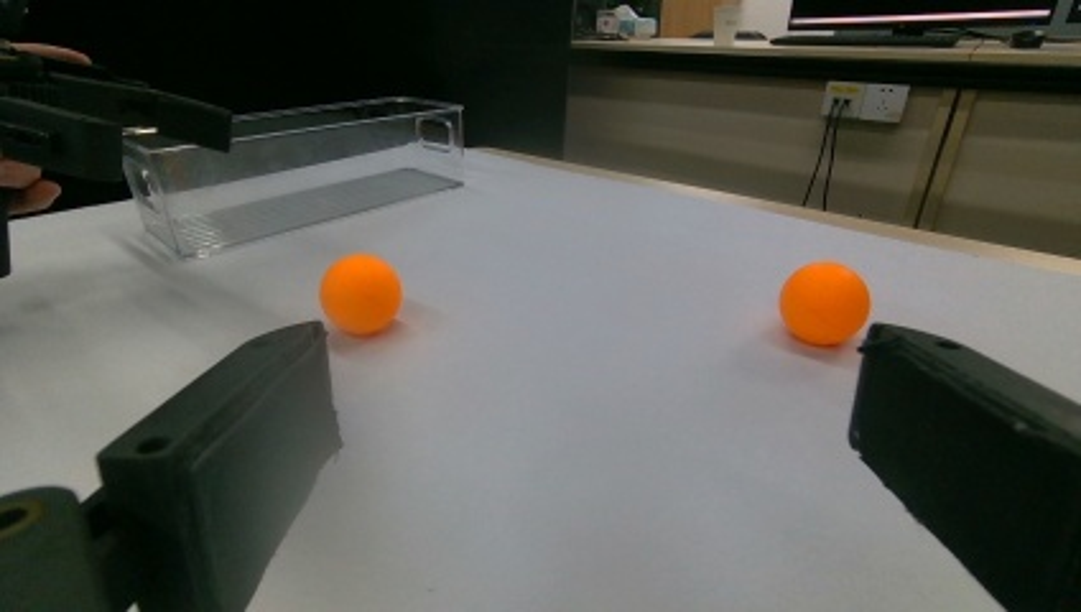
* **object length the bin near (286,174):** 257 mm
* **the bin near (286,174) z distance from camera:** 397 mm
